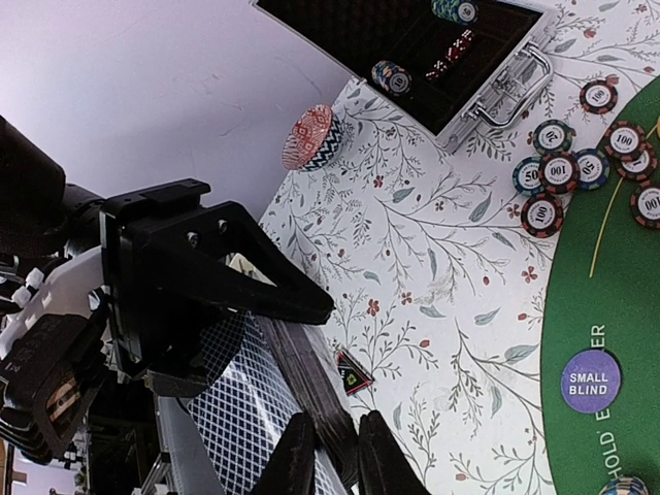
<question>What is the distance between the camera and point <587, 354> (centimetres)? Answer in a sentence.</question>
<answer>From where the picture was taken, point <587, 354> is about 20.2 centimeters away.</answer>
<question>Is point <483, 401> farther from the camera than point <348, 317>?</question>
<answer>No.</answer>
<question>How far does the camera sit from point <43, 107> (centimetres)? Answer in a sentence.</question>
<answer>Point <43, 107> sits 43.8 centimeters from the camera.</answer>
<question>Is point <122, 200> at a shallower depth than point <566, 273>?</question>
<answer>Yes.</answer>
<question>How far is point <138, 180> from me, looking through this camera (centimetres)? Answer in a sentence.</question>
<answer>The z-distance from the camera to point <138, 180> is 59.4 centimeters.</answer>
<question>So how far is point <348, 317> from point <138, 180> (centimetres)? Answer in a sentence.</question>
<answer>The straight-line distance between point <348, 317> and point <138, 180> is 47.5 centimeters.</answer>
